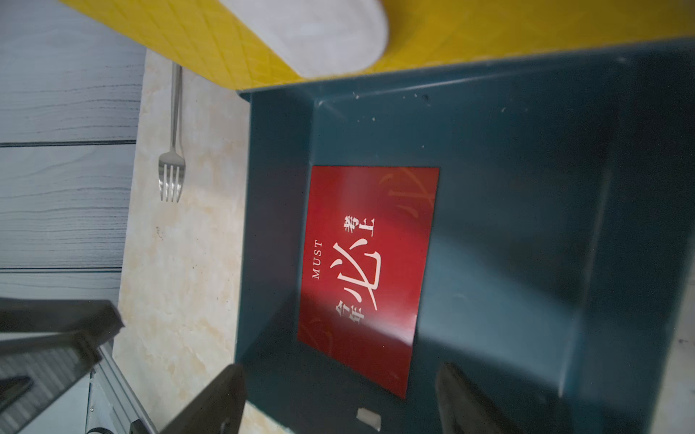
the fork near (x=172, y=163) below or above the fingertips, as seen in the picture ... above
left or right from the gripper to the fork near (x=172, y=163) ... left
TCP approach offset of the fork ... 254 millimeters
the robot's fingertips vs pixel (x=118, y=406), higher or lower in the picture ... higher
